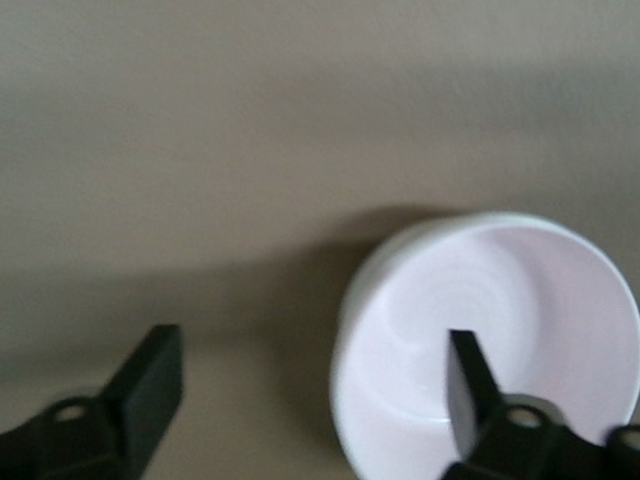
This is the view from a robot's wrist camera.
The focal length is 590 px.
**Does the direction the gripper faces take it within 4 centimetres of the pink bowl at <526, 299>?**
no

**i need the depth for the pink bowl at <526, 299>
In centimeters, please. Round it. Don't use digits.**
twenty-four centimetres

